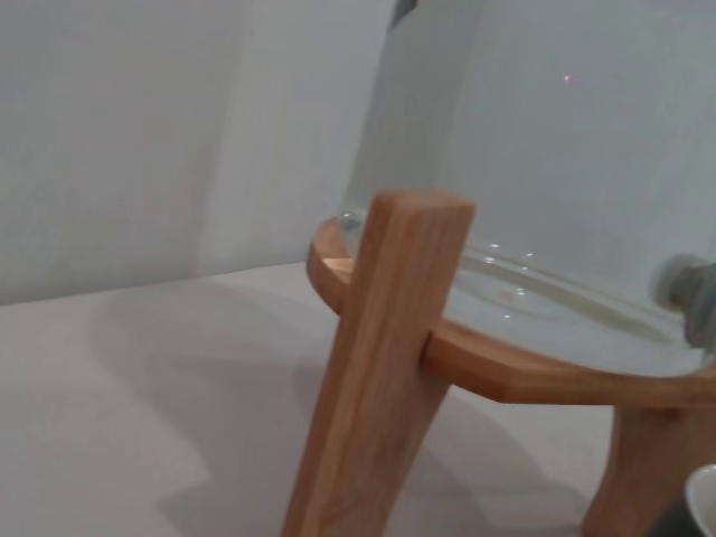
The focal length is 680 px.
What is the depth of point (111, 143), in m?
0.364
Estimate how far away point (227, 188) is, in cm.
43.8
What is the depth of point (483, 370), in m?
0.190
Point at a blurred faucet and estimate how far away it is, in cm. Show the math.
Pixel: (694, 293)
Edges: (684, 255), (684, 336)
Apparent size = 336 - 255 = 81 px
Physical size: about 2.4 cm
Distance = focal length * physical size / apparent size = 680 * 2.4 / 81 = 20.1 cm
